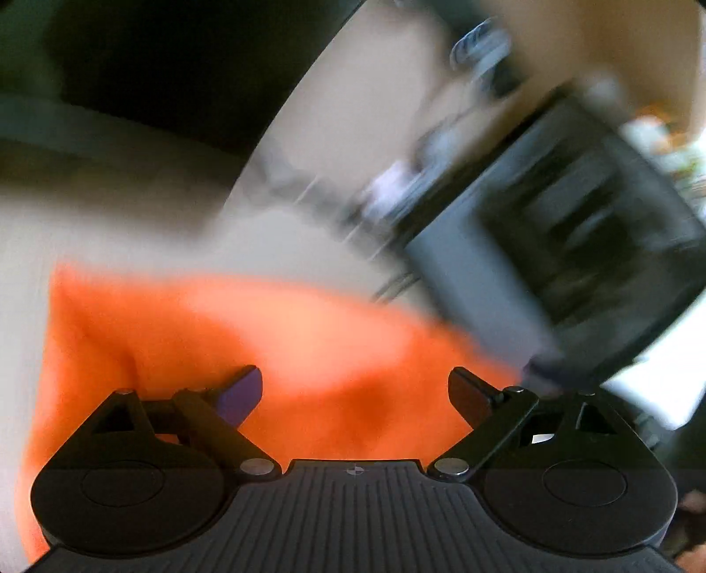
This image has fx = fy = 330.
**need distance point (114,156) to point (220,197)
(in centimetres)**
Best guess: 11.9 centimeters.

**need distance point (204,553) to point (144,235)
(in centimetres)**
Best guess: 23.2 centimeters.

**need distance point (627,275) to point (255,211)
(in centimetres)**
Best guess: 49.2 centimeters.

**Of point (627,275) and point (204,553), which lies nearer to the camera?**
Point (204,553), by the look of it.

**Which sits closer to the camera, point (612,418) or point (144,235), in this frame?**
Point (612,418), it seems.

